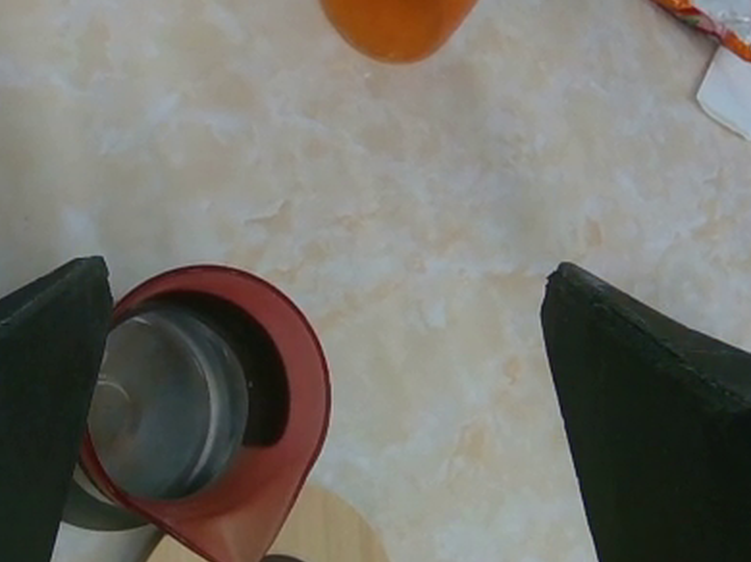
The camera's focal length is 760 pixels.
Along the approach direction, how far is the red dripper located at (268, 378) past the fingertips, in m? 0.030 m forward.
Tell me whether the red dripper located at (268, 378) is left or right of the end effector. left
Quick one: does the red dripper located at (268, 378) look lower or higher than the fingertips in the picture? Lower.
